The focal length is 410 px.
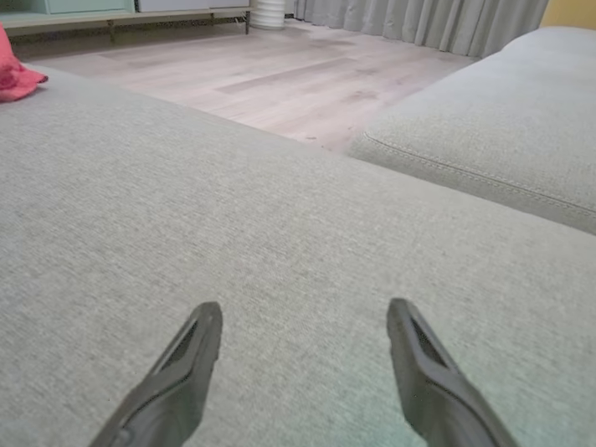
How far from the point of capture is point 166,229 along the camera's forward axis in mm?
189

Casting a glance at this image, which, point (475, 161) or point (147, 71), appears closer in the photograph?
point (475, 161)

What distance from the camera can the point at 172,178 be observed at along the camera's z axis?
0.771ft

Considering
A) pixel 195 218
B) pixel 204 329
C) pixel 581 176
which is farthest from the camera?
pixel 581 176

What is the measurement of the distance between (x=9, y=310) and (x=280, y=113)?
5.123 feet

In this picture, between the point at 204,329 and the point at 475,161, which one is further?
the point at 475,161

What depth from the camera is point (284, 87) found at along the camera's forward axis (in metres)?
1.95

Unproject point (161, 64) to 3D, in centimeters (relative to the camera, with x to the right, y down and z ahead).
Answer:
(-64.2, -73.7, 203.8)

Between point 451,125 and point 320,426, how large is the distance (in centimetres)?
45.1

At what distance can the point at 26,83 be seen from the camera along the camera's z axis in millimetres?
349

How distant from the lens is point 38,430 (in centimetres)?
10.4

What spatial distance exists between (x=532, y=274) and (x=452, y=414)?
6.01 inches

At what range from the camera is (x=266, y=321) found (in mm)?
144

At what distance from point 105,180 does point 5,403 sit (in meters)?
0.14

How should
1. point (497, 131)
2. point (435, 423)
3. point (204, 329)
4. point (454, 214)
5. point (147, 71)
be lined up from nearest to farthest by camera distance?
point (435, 423), point (204, 329), point (454, 214), point (497, 131), point (147, 71)

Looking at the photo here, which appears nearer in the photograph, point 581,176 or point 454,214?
point 454,214

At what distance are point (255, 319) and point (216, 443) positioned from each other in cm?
4.8

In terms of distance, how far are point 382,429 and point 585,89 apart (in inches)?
30.05

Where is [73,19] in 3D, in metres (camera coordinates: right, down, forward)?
(-1.000, -0.902, 1.938)

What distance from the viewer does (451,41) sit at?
3309 millimetres

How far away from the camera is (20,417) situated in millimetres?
107

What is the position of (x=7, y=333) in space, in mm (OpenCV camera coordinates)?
(-96, 36, 131)

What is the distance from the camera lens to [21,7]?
190.0cm
